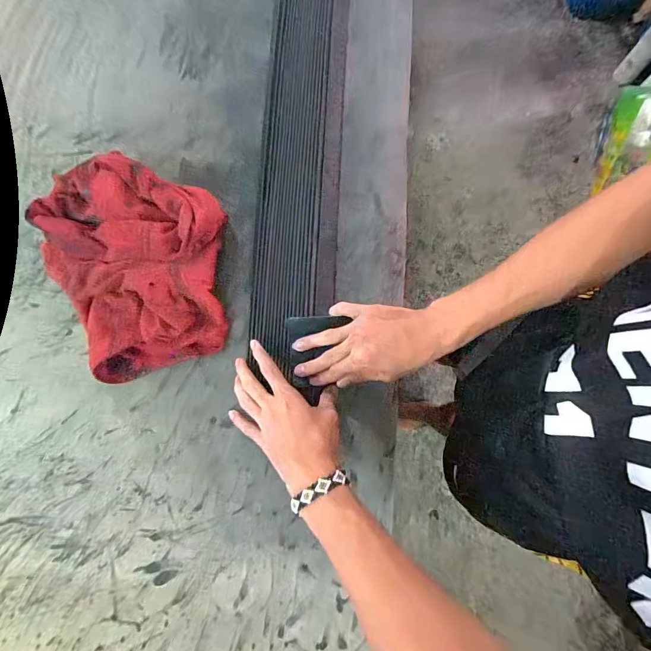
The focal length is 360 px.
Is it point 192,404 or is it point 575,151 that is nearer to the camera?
point 192,404

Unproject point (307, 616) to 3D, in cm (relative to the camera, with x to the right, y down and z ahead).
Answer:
(-2.0, 33.5, 41.5)

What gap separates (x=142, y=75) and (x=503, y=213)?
1229 mm

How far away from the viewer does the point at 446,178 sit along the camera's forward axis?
1367 millimetres

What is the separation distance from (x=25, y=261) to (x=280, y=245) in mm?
373

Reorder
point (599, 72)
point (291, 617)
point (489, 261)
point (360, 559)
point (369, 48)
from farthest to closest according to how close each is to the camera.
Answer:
point (599, 72) → point (489, 261) → point (369, 48) → point (291, 617) → point (360, 559)

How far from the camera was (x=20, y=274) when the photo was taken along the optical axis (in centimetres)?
52.5

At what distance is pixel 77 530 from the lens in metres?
0.441

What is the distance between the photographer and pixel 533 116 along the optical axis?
4.693 feet

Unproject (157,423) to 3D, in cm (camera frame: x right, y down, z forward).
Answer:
(-21.9, 12.8, 46.9)

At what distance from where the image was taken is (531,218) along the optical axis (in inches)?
52.50

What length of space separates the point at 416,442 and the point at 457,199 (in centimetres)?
89.3

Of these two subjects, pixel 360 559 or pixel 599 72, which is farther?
pixel 599 72

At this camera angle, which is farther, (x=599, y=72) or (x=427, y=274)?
(x=599, y=72)

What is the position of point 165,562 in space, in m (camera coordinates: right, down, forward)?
(-0.192, 0.284, 0.432)

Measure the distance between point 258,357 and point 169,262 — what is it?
17.2 cm

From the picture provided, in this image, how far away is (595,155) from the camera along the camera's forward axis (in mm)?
1388

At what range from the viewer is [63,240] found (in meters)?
0.469

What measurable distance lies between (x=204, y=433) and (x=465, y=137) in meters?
1.457

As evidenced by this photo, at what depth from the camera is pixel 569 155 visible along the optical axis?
1403 mm

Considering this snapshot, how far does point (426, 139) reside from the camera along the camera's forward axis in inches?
54.19

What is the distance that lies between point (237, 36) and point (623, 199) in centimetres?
61.6

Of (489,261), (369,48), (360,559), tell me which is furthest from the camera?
(489,261)
